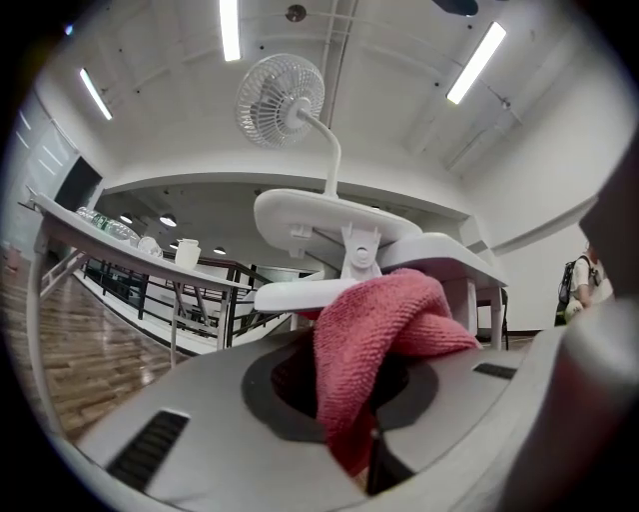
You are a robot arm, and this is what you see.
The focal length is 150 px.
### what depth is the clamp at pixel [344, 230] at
roughly 85 mm

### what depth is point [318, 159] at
roughly 1841 mm

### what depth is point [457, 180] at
roughly 2296 mm

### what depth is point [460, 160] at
roughly 2009 mm

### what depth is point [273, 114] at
roughly 141 mm

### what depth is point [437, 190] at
roughly 2045 mm

